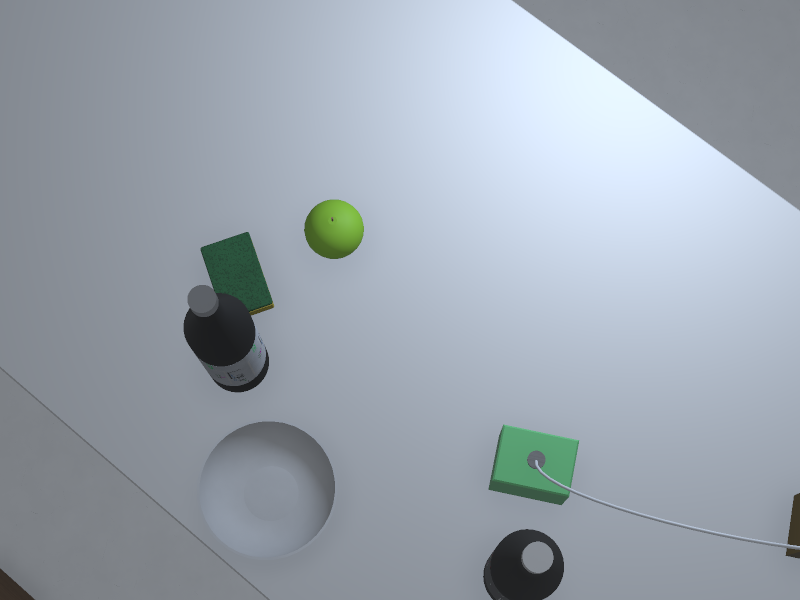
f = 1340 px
1. I want to know how far the spot at pixel (258, 431) is from the camera. Roughly is fine.
5 feet
2. whats closer to the camera the sponge at pixel (238, 272) or the bottle at pixel (524, 567)
the bottle
3. What is the distance between the camera and the spot at pixel (216, 563)? Roughly is fine.
8 feet
4. Is the gap between the camera and the spot at pixel (557, 418) smaller than 4 feet?
no
5. I want to know how far the spot at pixel (282, 460) is from the camera. Roughly is fine.
5 feet
6. Work out how far the spot at pixel (574, 455) is from the camera's viewpoint. Roughly is fine.
5 feet
